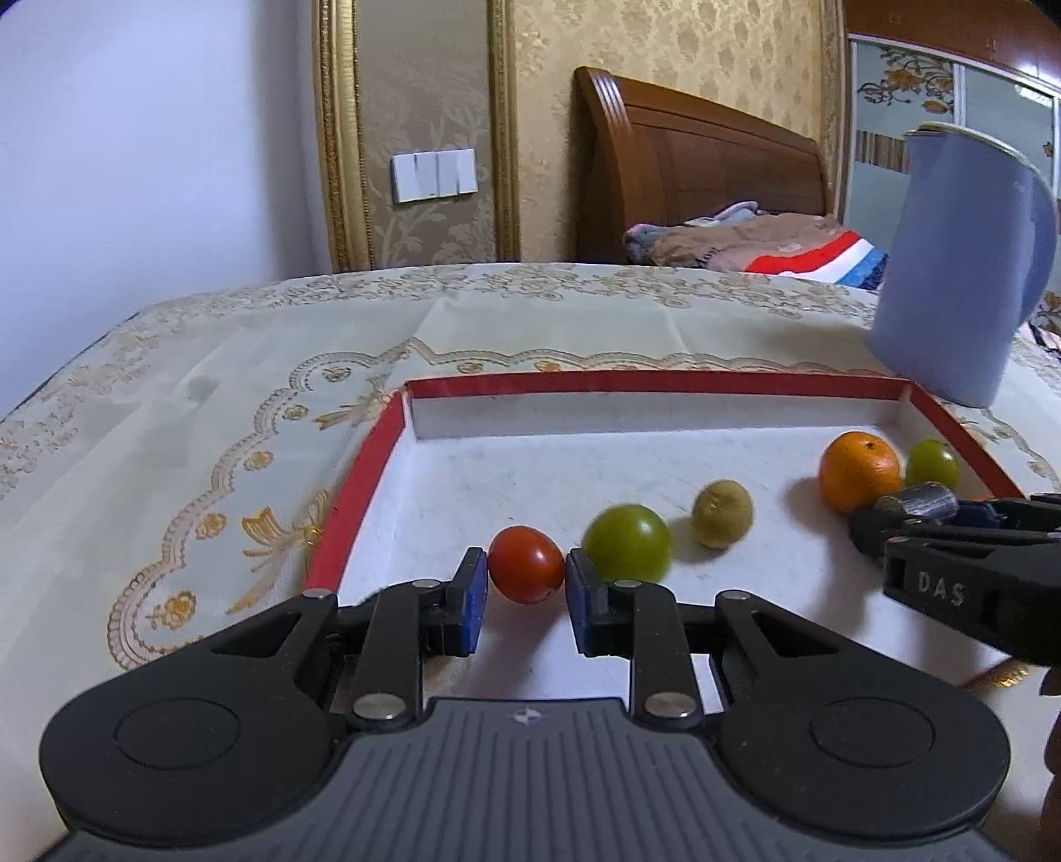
* **est. distance the wooden headboard @ (676, 156) to the small red tomato @ (524, 563):** 1.357 m
* **the small red tomato @ (524, 563) real width:** 0.024 m
